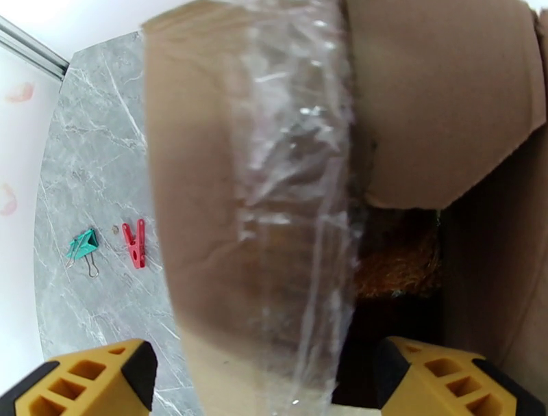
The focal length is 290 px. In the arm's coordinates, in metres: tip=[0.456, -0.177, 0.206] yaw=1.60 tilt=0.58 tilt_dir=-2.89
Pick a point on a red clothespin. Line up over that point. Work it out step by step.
Red clothespin: pixel (136, 243)
Going straight down, the gripper lands at: (296, 280)
Offset right in the image ≈ -0.177 m
Offset up in the image ≈ 0.035 m
Image right, in the arm's axes = (cos(yaw), sin(yaw)) = (cos(1.60), sin(1.60)) = (-0.029, 1.000)
Image up, in the arm's axes = (-sin(yaw), cos(yaw)) = (-1.000, -0.029)
Move = offset right × image right + offset up × image up = -0.177 × (-0.029, 1.000) + 0.035 × (-1.000, -0.029) = (-0.030, -0.178) m
New position = tip + move = (0.456, -0.177) + (-0.030, -0.178) = (0.426, -0.355) m
Distance to move = √((-0.030)² + (-0.178)²) = 0.181 m
Lined up already (within 0.02 m)? 0.181 ≥ 0.02, so no
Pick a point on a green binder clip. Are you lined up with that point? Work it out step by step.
Green binder clip: pixel (83, 245)
Going straight down, the gripper lands at: (296, 280)
Offset right in the image ≈ -0.266 m
Offset up in the image ≈ 0.029 m
Image right, in the arm's axes = (cos(yaw), sin(yaw)) = (cos(1.60), sin(1.60)) = (-0.029, 1.000)
Image up, in the arm's axes = (-sin(yaw), cos(yaw)) = (-1.000, -0.029)
Move = offset right × image right + offset up × image up = -0.266 × (-0.029, 1.000) + 0.029 × (-1.000, -0.029) = (-0.021, -0.267) m
New position = tip + move = (0.456, -0.177) + (-0.021, -0.267) = (0.435, -0.444) m
Distance to move = √((-0.021)² + (-0.267)²) = 0.268 m
Lined up (within 0.02 m)? 0.268 ≥ 0.02, so no
